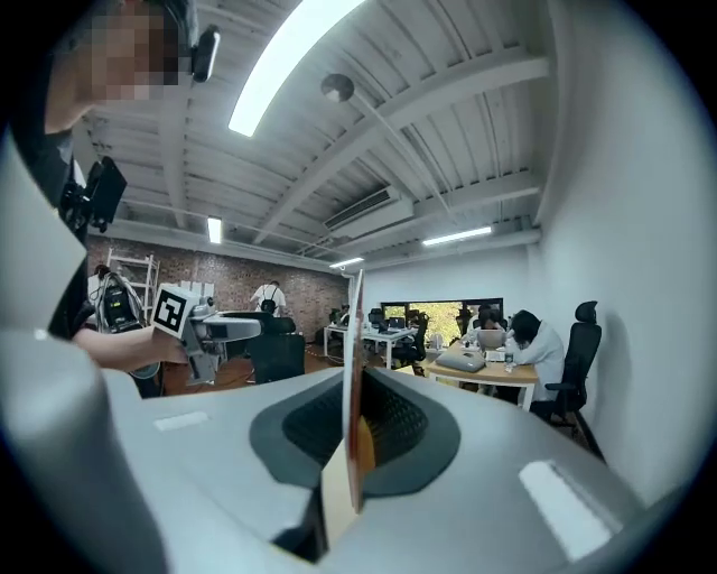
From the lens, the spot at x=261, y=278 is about 4.0 metres away.
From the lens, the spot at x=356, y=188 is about 2.3 metres away.
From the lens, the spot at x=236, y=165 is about 1.6 metres away.
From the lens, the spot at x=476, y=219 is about 2.9 metres away.
